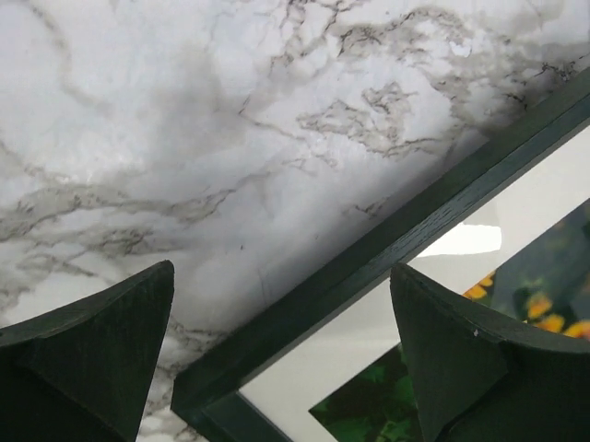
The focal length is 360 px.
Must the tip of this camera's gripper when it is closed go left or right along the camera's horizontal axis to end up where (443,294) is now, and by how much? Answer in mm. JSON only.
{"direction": "right", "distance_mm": 49}

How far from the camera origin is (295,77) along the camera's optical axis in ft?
0.630

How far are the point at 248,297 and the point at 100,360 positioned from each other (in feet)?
0.392

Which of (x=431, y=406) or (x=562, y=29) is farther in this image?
(x=562, y=29)

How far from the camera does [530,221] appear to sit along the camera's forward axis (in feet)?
0.732

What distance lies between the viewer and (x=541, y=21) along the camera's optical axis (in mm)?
230

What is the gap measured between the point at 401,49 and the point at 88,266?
0.207 metres

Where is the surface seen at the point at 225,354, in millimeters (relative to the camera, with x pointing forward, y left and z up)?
(194, 39, -69)

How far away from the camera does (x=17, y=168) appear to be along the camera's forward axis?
163 millimetres

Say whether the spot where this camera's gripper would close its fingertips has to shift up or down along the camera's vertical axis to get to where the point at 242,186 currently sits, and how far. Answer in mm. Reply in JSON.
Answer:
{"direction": "up", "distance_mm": 40}

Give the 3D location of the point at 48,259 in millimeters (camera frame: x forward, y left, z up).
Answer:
(175, 122, -17)

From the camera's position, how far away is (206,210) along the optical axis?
0.193 metres

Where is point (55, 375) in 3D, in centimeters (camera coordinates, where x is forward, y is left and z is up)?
(7.6, 5.2, -3.2)

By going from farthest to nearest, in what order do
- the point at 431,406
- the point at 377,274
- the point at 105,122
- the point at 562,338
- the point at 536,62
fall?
the point at 536,62
the point at 377,274
the point at 105,122
the point at 431,406
the point at 562,338

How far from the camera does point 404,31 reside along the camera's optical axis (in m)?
0.205

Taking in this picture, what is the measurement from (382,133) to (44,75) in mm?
172

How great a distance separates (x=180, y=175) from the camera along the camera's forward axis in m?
0.185

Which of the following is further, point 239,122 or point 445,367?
point 239,122

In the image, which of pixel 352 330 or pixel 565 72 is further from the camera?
pixel 565 72

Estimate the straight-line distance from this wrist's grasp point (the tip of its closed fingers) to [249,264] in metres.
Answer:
0.061

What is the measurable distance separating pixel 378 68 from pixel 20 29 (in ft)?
0.566

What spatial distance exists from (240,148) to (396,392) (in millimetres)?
184

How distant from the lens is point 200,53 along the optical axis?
0.176 metres

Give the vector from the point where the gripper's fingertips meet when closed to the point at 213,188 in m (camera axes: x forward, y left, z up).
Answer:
(0.042, 0.038, 0.038)

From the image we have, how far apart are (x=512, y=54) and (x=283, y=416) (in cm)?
27.0

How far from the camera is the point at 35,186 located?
167 mm

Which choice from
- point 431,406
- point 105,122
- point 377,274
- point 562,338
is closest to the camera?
point 562,338
